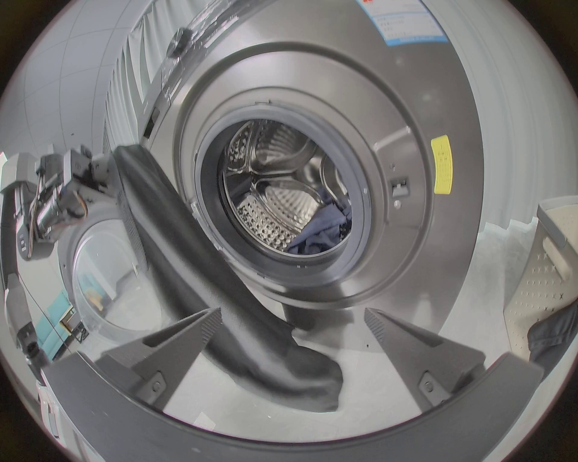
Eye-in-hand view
(1) Which is closer: the spot at x=306, y=230, the spot at x=172, y=112? Format: JSON
Solution: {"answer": "spot at x=172, y=112"}
(2) Which is closer: the spot at x=205, y=214, the spot at x=333, y=287? Format: JSON
Solution: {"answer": "spot at x=333, y=287"}
(3) Which is closer: the spot at x=361, y=293, the spot at x=350, y=349? Format: JSON
Solution: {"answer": "spot at x=361, y=293"}
